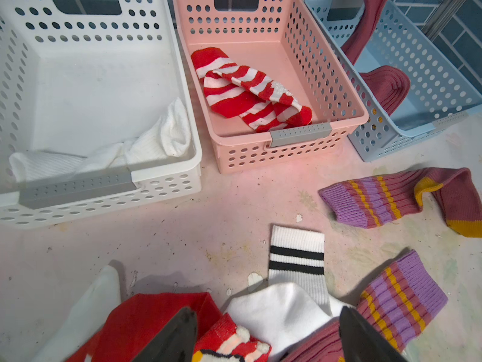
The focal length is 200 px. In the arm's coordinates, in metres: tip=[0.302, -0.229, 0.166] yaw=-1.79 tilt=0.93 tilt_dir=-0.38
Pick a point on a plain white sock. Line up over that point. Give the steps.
Plain white sock: pixel (111, 156)
Going straight down, the gripper lands at: (241, 301)
Offset right in the picture ~ -0.165 m
Offset up in the picture ~ 0.148 m
Picture right, in the arm's axes = (cos(yaw), sin(yaw)) = (cos(-1.79), sin(-1.79)) = (-0.217, -0.976)
Picture up, in the arm's axes = (-sin(yaw), cos(yaw)) = (0.976, -0.217)
Move = offset right * picture right + offset up * picture up = -0.165 * (-0.217, -0.976) + 0.148 * (0.976, -0.217) = (0.180, 0.129) m
Target = tip + move = (0.302, -0.229) + (0.180, 0.129) = (0.482, -0.100) m
Distance to move = sqrt(0.180**2 + 0.129**2) = 0.221 m
Lined up before moving (within 0.02 m)? 0.221 >= 0.02, so no
